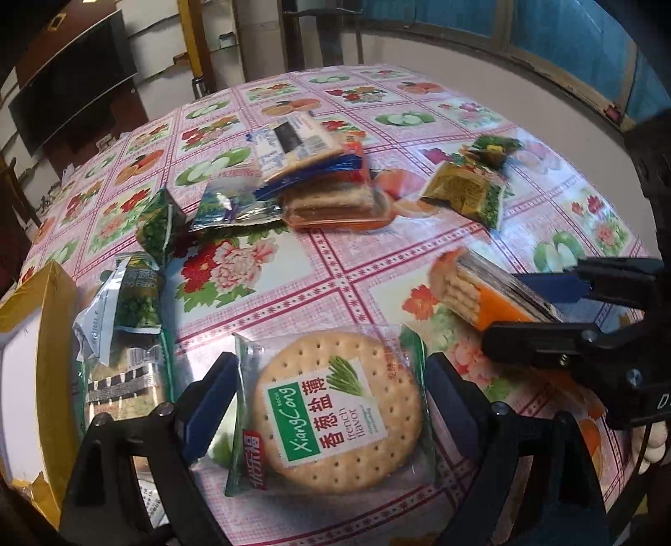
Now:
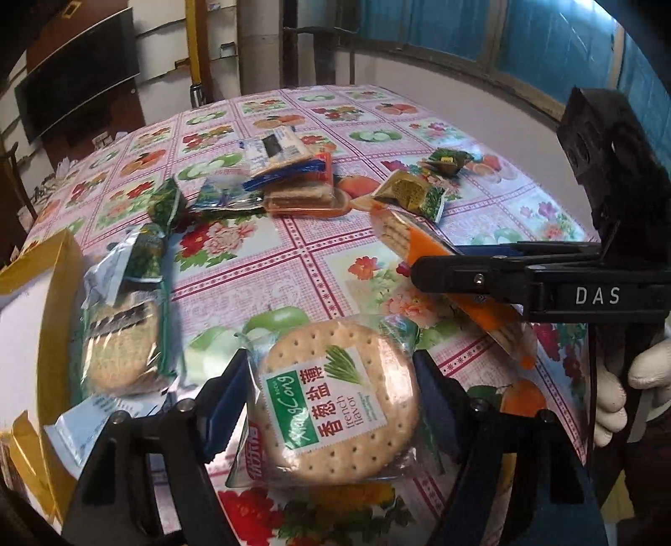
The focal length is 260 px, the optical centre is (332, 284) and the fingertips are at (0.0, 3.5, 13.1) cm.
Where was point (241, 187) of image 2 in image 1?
[252, 195]
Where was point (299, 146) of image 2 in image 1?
[324, 137]
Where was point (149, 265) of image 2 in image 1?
[144, 310]
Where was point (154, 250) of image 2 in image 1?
[148, 290]
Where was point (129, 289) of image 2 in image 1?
[124, 344]
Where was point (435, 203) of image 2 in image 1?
[494, 205]
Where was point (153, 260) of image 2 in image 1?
[148, 303]
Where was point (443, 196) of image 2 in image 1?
[500, 195]
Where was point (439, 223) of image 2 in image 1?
[499, 231]
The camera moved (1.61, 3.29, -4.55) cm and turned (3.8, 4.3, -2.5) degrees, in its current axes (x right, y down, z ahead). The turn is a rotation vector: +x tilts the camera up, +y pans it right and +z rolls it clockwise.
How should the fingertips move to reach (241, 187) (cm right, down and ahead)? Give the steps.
Same point in image 1: (252, 195)
Lens distortion: too large to triangulate
Estimated depth ≈ 22.4 cm
Right of the camera ≈ -8.7 cm
Down from the camera ≈ -9.2 cm
Offset = (right, down, depth) - fingertips = (-8.7, -9.2, 22.4) - (0.0, 3.5, 13.1) = (-8.7, -12.7, 9.3) cm
Between the fingers? no
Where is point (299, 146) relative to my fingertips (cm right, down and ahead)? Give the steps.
Same point in image 1: (324, 137)
Lens distortion: too large to triangulate
Estimated depth ≈ 21.2 cm
Right of the camera ≈ -3.0 cm
Down from the camera ≈ -12.6 cm
Offset = (right, down, depth) - fingertips = (-3.0, -12.6, 21.2) - (0.0, 3.5, 13.1) = (-3.0, -16.1, 8.1) cm
Between the fingers? no
